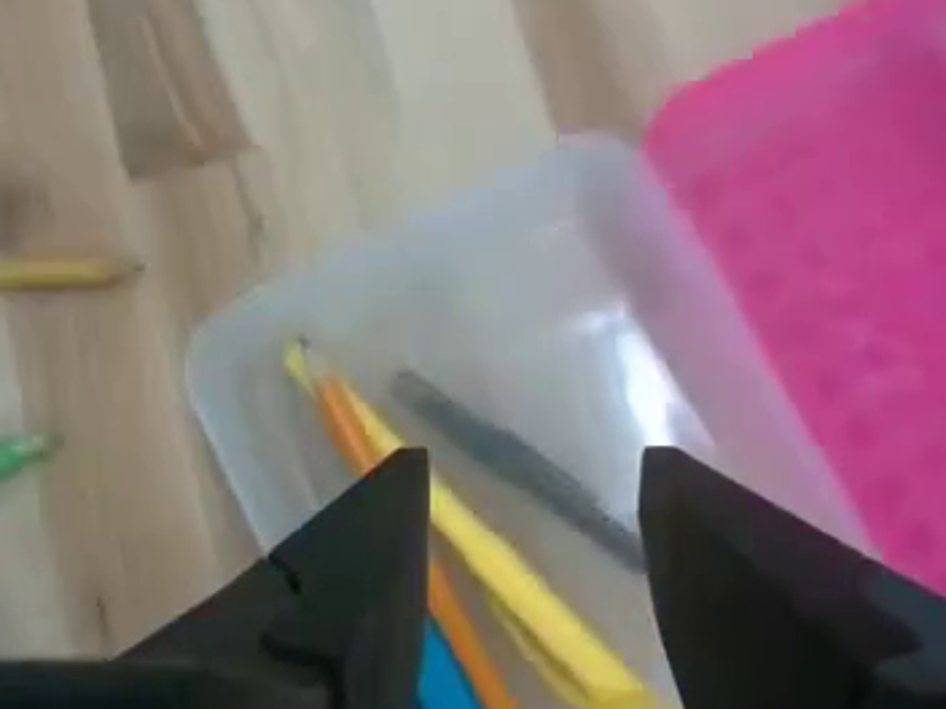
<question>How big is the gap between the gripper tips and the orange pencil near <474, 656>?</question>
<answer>5.3 in.</answer>
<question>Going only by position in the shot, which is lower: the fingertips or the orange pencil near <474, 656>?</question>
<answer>The orange pencil near <474, 656>.</answer>
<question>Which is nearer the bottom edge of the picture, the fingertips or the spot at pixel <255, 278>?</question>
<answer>The fingertips.</answer>
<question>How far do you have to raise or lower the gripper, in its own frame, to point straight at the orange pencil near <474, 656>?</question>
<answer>4.0 in down.</answer>
